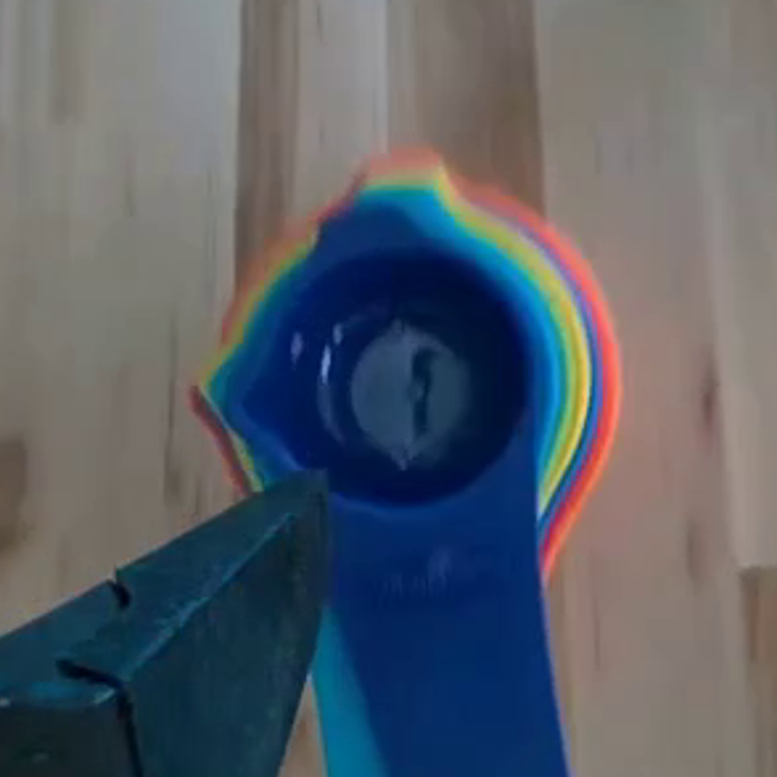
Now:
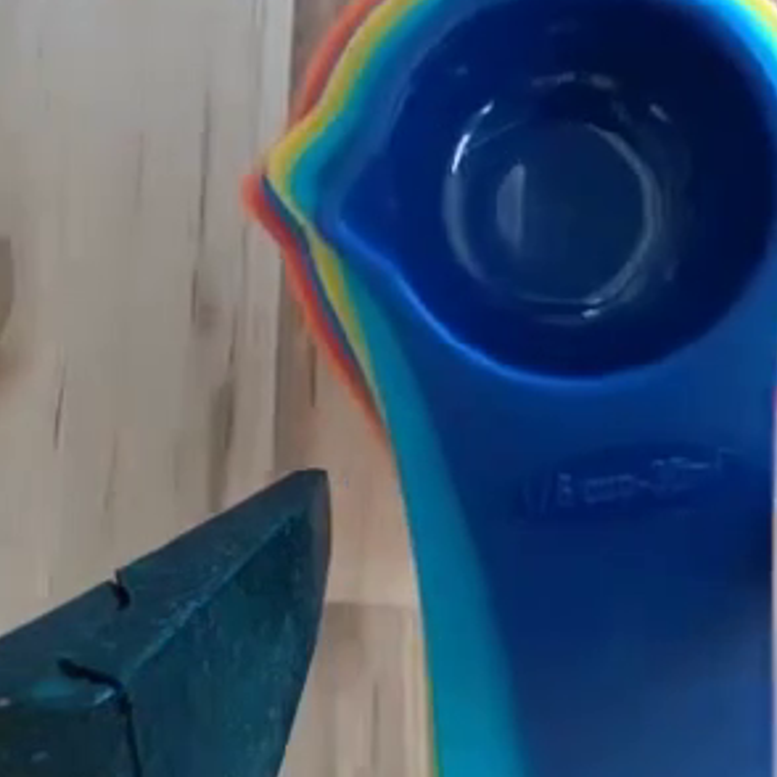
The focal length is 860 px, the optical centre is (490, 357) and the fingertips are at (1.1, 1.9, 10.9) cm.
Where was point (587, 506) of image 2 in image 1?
[417, 596]
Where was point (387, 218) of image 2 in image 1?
[276, 408]
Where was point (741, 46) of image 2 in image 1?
[497, 283]
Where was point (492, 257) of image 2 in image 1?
[350, 431]
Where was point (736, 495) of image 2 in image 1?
[516, 585]
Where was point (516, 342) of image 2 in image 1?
[362, 487]
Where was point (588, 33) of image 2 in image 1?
[402, 280]
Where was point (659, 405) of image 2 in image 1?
[456, 523]
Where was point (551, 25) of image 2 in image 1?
[376, 277]
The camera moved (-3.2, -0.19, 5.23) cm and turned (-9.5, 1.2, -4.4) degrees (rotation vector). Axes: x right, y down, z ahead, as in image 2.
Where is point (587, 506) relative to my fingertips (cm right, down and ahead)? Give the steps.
Match in image 1: (417, 596)
Lens distortion: small
With the camera's turn undone = (417, 596) rotated by (9.5, -1.2, 4.4) degrees = (389, 442)
Shift in x = 389 - 587 = -198 px
Pixels from centre = 389 - 490 = -101 px
Depth = (focal length · move right - pixels from centre · move ahead) / shift = (860 · (-3.2) - (-101) · 5.23) / (-198) = (-2752 - (-528.23)) / (-198) = -2223.77 / (-198) = 11.2 cm
Right of the camera = (x - centre x) · depth / focal length = (587 - 490) · 11.2 / 860 = 1.3 cm
Down from the camera = (y - centre y) · depth / focal length = (506 - 357) · 11.2 / 860 = 1.9 cm
From the fingertips = (right, down, depth) - fingertips = (1.3, 1.9, 11.2) - (1.1, 1.9, 10.9) = (0.2, 0.0, 0.3) cm
Would the fingertips close on that exact spot? yes
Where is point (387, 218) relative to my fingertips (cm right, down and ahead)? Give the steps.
Match in image 1: (276, 408)
Lens distortion: small
With the camera's turn undone = (276, 408) rotated by (9.5, -1.2, 4.4) degrees = (258, 247)
Shift in x = 258 - 387 = -129 px
Pixels from centre = 258 - 490 = -232 px
Depth = (focal length · move right - pixels from centre · move ahead) / shift = (860 · (-3.2) - (-232) · 5.23) / (-129) = (-2752 - (-1213.36)) / (-129) = -1538.64 / (-129) = 11.9 cm
Right of the camera = (x - centre x) · depth / focal length = (387 - 490) · 11.9 / 860 = -1.4 cm
Down from the camera = (y - centre y) · depth / focal length = (218 - 357) · 11.9 / 860 = -1.9 cm
From the fingertips = (right, down, depth) - fingertips = (-1.4, -1.9, 11.9) - (1.1, 1.9, 10.9) = (-2.5, -3.8, 1.0) cm
Would the fingertips close on that exact spot? no
